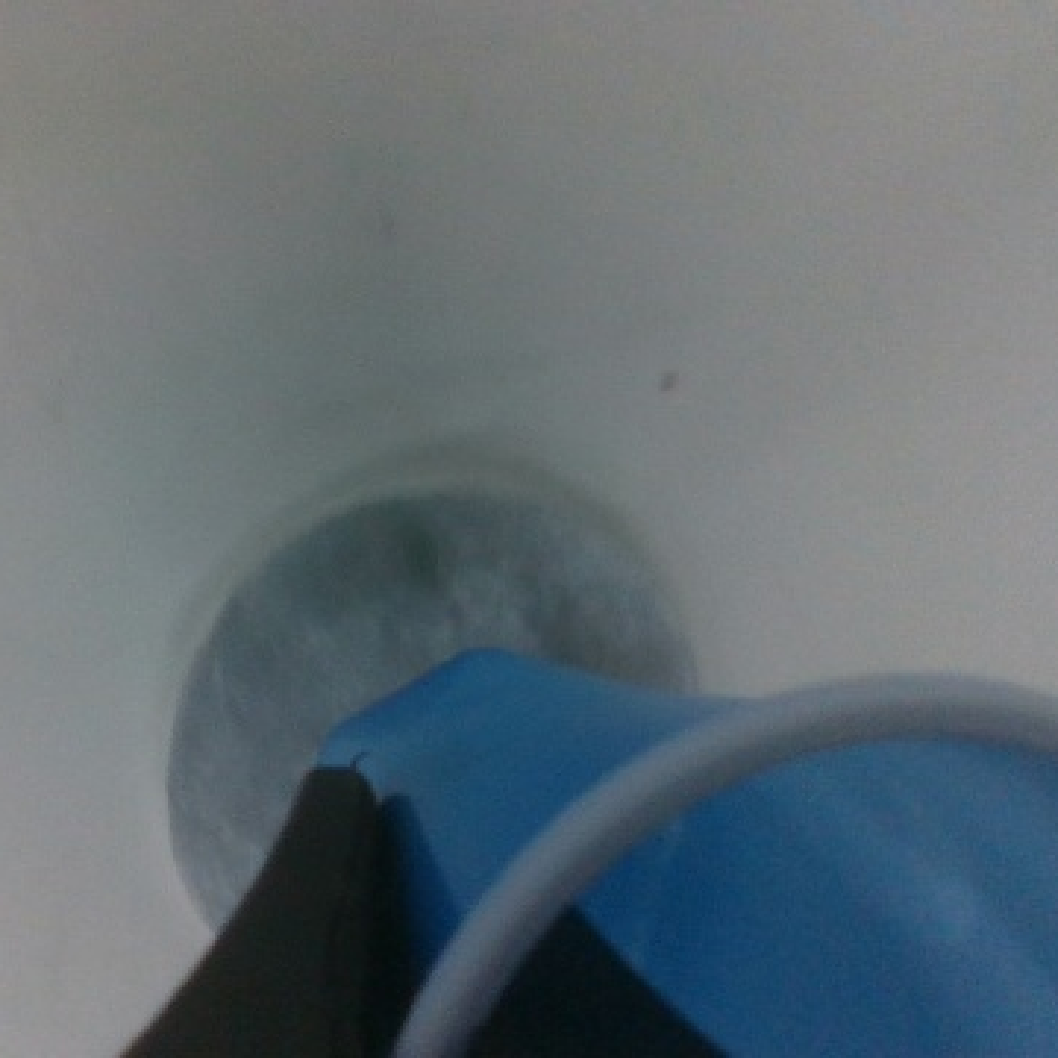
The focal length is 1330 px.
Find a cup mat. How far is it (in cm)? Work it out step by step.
Position in the image: (380, 636)
Endpoints: (165, 778), (618, 541)
Size in the image = √((618 - 165)² + (778 - 541)²) = 511 px
Actual size ≈ 7.7 cm
Depth = focal length × actual size / size in the image = 1330 × 7.7 / 511 = 20.0 cm
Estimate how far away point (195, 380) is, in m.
0.20
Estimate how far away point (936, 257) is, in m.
0.21
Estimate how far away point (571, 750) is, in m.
0.19
